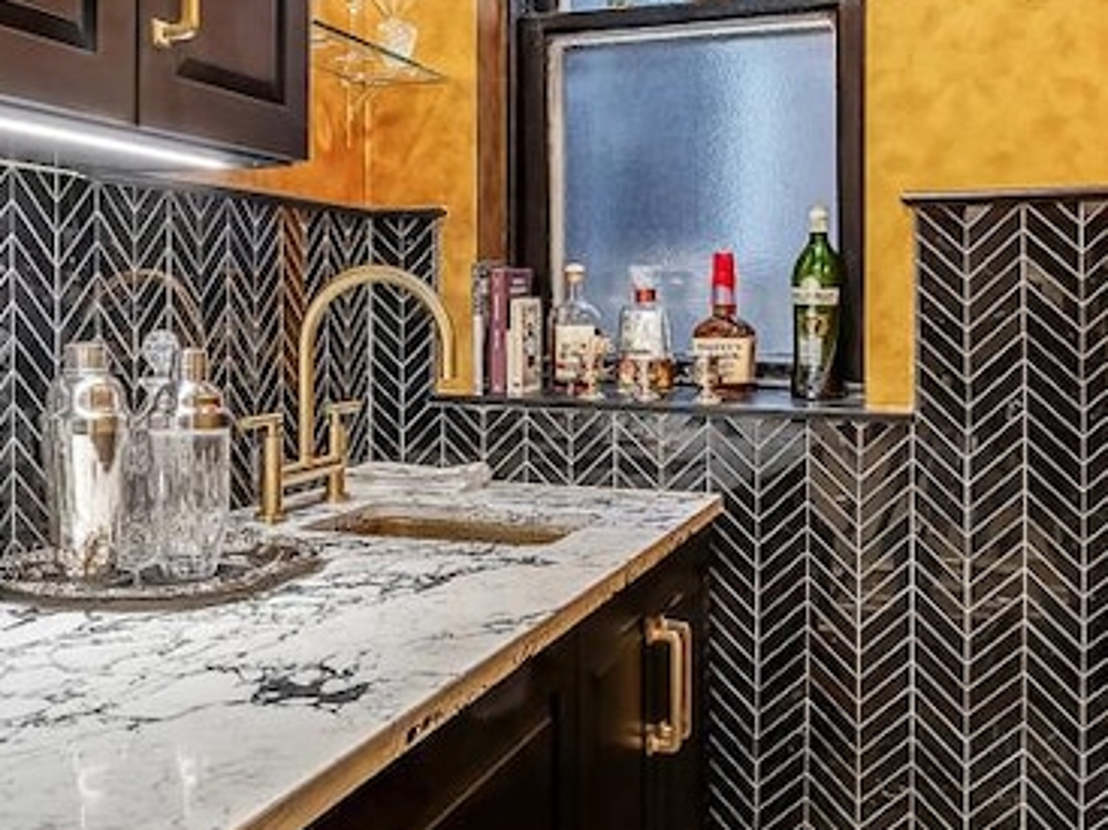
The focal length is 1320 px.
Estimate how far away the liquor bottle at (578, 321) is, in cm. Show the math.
Edge pixels: (578, 263), (578, 396)
Actual size ~ 25.6 cm
Size in pixels = 396 - 263 = 133 px
Depth = focal length * actual size / size in pixels = 1320 * 25.6 / 133 = 254.1 cm
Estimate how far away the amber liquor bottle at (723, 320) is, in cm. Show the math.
Edge pixels: (723, 249), (722, 400)
Actual size ~ 27.4 cm
Size in pixels = sqrt((723 - 722)**2 + (400 - 249)**2) = 151 px
Depth = focal length * actual size / size in pixels = 1320 * 27.4 / 151 = 239.5 cm
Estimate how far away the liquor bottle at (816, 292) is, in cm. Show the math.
Edge pixels: (818, 207), (818, 401)
Actual size ~ 34.2 cm
Size in pixels = 401 - 207 = 194 px
Depth = focal length * actual size / size in pixels = 1320 * 34.2 / 194 = 232.7 cm
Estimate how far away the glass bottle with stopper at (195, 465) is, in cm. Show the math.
Edge pixels: (185, 348), (196, 580)
Actual size ~ 28.3 cm
Size in pixels = sqrt((196 - 185)**2 + (580 - 348)**2) = 232 px
Depth = focal length * actual size / size in pixels = 1320 * 28.3 / 232 = 161.0 cm
